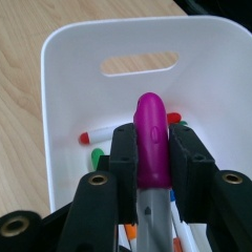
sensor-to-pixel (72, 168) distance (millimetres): 257
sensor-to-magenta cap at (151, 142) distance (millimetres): 99
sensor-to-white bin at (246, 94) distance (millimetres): 213
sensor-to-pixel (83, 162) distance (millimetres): 270
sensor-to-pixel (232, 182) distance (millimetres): 66
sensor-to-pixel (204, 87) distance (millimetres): 258
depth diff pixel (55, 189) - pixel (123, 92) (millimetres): -150
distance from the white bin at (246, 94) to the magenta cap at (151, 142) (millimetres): 158
